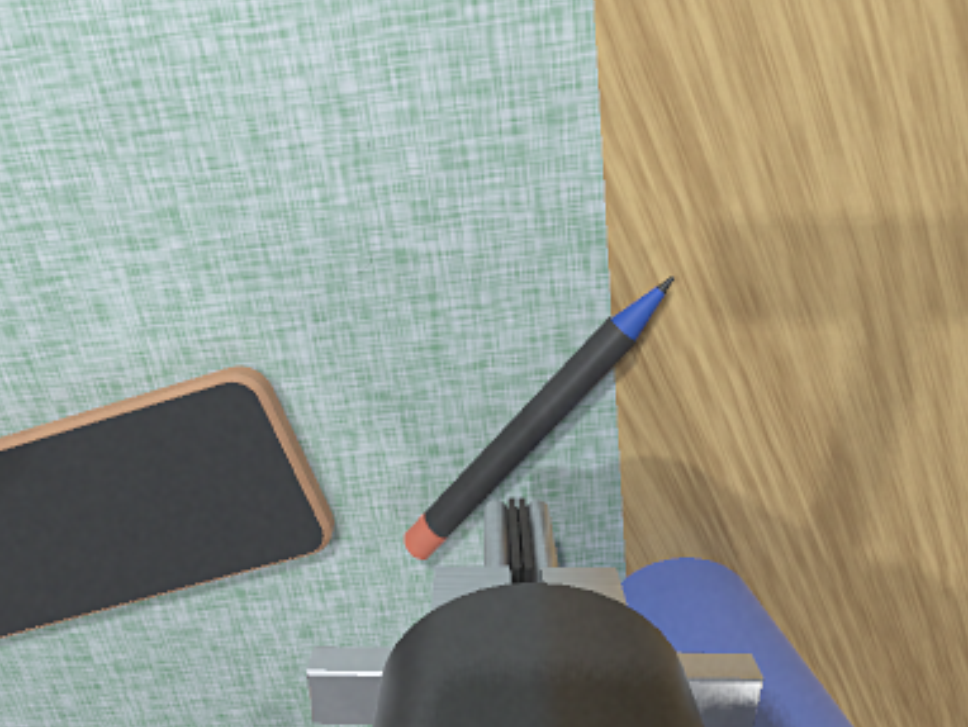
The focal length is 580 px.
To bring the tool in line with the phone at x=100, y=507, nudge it left.
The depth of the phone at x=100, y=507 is 7 inches.
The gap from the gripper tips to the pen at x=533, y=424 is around 1 inch.
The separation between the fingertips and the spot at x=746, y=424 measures 3 inches.
